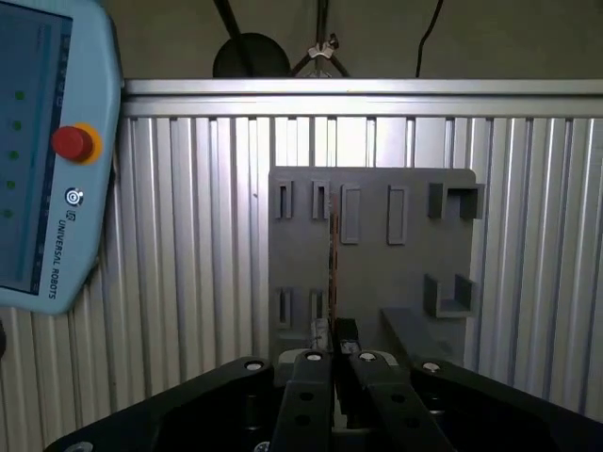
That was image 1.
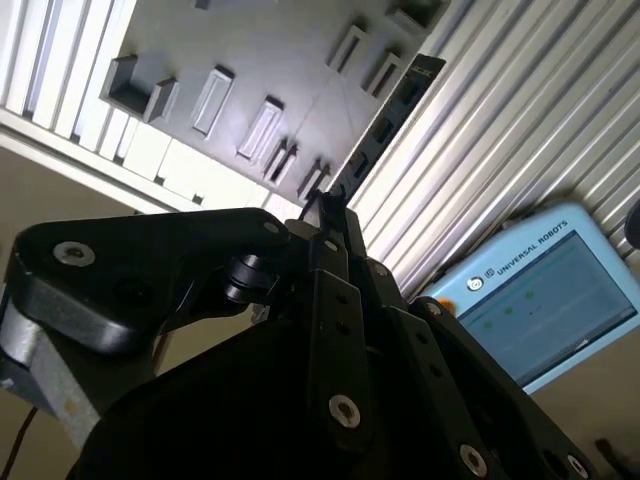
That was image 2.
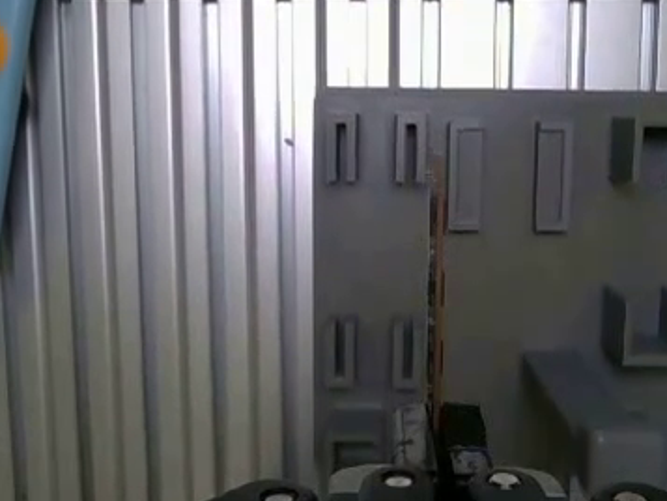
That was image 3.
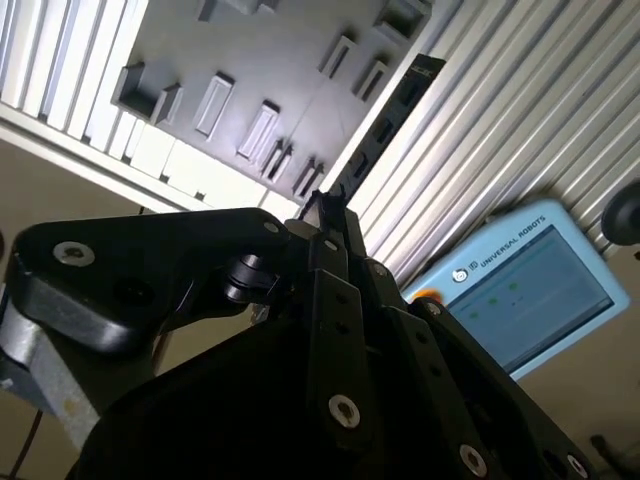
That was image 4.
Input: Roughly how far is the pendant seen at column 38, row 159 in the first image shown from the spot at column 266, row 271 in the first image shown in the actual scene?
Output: About 0.239 meters.
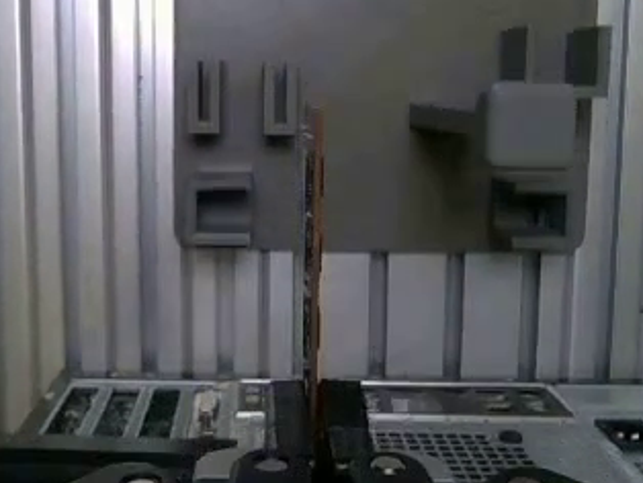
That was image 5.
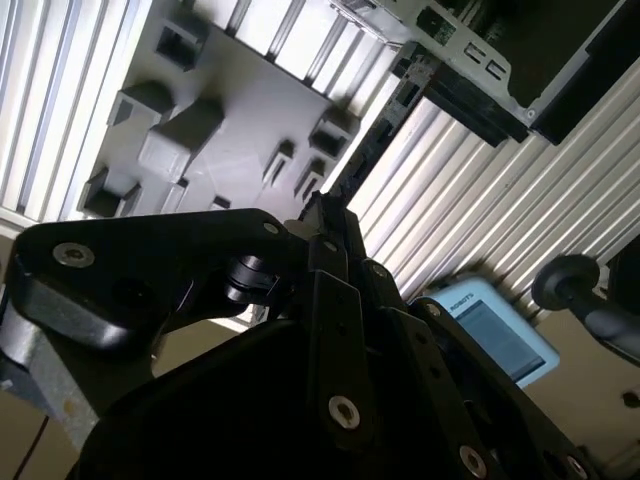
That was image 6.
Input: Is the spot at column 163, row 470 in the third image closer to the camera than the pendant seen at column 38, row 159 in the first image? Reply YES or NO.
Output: NO.
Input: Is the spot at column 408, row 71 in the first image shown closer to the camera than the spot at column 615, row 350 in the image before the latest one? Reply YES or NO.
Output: NO.
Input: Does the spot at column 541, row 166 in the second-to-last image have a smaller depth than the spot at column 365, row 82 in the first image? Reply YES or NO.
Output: YES.
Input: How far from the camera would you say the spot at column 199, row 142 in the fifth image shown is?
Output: About 0.395 meters.
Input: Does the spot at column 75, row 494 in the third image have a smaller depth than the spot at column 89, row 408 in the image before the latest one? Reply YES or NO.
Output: NO.
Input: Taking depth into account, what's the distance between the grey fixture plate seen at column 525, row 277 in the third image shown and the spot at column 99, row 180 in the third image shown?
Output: About 0.242 meters.
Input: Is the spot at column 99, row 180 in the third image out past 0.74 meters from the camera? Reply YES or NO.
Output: NO.
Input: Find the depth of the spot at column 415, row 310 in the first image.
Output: About 0.385 meters.
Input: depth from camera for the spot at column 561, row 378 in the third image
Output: About 0.364 meters.
